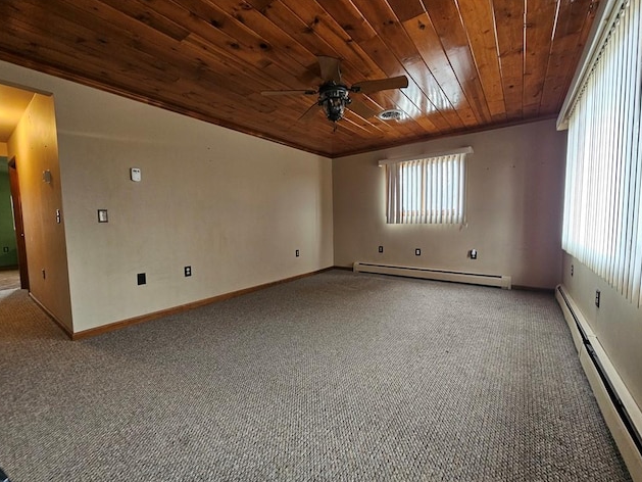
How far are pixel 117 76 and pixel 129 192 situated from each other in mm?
1028

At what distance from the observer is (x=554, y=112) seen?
354 cm

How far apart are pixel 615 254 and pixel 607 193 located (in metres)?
0.44

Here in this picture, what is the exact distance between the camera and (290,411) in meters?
1.55

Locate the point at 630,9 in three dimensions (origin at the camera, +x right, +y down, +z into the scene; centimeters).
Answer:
(148, -111, 138)

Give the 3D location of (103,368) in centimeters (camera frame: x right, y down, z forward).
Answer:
(-155, 90, 204)

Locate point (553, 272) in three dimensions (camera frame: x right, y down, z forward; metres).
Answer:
(2.99, 0.40, 3.72)

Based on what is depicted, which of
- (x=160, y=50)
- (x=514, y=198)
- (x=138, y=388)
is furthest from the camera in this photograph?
(x=514, y=198)

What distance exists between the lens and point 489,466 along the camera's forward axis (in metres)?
1.19

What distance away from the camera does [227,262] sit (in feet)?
12.5

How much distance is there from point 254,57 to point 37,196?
297 cm

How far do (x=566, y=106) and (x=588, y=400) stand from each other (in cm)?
267

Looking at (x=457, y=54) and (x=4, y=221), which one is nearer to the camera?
(x=457, y=54)

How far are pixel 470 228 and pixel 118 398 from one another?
4.42 metres

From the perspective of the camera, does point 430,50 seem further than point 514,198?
No

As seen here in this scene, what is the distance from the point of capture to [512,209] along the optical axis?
3956mm

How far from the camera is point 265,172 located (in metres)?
4.30

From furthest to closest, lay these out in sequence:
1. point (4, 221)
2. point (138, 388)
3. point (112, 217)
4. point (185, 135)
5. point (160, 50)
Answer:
1. point (4, 221)
2. point (185, 135)
3. point (112, 217)
4. point (160, 50)
5. point (138, 388)

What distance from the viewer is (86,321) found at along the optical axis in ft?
8.55

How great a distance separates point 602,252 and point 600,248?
7cm

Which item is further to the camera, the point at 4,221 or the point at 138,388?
the point at 4,221

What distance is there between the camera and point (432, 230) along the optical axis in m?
4.62

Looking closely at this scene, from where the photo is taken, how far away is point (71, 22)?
180 centimetres
